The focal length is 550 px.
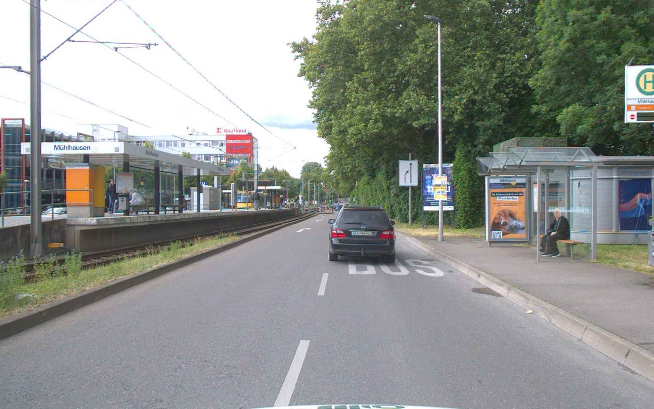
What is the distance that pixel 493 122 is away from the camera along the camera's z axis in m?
30.9

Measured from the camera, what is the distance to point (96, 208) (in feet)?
72.4

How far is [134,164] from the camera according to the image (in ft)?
85.6

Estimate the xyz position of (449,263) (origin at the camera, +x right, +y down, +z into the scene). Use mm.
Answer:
(3161, 1607, 14871)

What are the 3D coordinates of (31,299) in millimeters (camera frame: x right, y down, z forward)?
(-4289, 1331, 7837)

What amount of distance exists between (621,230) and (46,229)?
62.3ft

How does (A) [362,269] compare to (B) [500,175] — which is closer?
(A) [362,269]

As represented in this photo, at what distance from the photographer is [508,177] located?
1775 centimetres

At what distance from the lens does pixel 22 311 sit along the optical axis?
6.96 meters

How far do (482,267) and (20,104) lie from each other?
1309 cm

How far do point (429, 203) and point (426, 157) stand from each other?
19.2 feet

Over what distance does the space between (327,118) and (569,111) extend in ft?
59.3

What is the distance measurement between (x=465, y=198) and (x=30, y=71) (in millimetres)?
23554

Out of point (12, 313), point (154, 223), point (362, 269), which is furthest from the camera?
point (154, 223)

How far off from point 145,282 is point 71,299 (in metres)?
2.68

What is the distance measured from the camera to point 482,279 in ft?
37.3

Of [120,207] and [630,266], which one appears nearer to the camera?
[630,266]

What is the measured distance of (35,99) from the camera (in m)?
15.9

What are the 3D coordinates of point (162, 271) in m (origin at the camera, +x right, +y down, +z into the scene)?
(-3.55, 1.40, 11.48)

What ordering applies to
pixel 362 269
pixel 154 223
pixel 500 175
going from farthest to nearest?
pixel 154 223 → pixel 500 175 → pixel 362 269

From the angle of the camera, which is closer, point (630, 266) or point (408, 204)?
point (630, 266)

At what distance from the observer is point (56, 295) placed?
825cm

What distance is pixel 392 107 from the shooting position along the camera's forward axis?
34519 mm
